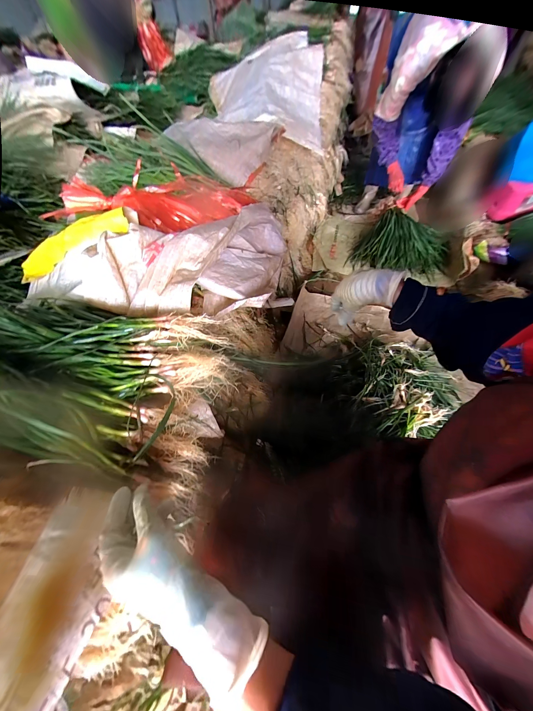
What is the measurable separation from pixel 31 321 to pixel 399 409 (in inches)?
38.43

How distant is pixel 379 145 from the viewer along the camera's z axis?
1.404 metres

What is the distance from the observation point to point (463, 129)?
1.283 m

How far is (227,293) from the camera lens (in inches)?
21.51

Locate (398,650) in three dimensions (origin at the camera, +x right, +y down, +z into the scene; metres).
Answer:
(0.152, 0.339, 0.282)

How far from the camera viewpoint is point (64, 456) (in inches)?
14.12

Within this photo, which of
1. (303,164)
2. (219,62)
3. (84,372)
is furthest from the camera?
(219,62)

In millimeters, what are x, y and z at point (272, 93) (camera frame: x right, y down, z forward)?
(22, -935, 873)

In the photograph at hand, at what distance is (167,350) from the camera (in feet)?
1.468

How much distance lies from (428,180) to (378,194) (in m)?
0.431

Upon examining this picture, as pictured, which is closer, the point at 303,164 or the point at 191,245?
the point at 191,245

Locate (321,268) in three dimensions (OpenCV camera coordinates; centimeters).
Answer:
(30.7, -48.4, 136.5)

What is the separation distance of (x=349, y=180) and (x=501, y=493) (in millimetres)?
2398

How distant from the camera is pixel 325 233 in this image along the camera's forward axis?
1.563m

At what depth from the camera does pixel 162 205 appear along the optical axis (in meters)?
0.600

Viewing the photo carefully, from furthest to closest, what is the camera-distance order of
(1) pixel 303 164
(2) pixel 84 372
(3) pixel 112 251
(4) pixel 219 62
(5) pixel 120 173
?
1. (4) pixel 219 62
2. (1) pixel 303 164
3. (5) pixel 120 173
4. (3) pixel 112 251
5. (2) pixel 84 372

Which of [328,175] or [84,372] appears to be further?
[328,175]

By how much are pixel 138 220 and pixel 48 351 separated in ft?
1.113

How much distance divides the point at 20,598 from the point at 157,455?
19.3 cm

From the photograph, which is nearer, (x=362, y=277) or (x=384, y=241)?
(x=362, y=277)

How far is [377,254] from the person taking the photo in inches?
53.01

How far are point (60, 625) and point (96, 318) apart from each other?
0.423m

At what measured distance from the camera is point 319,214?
1.477 meters
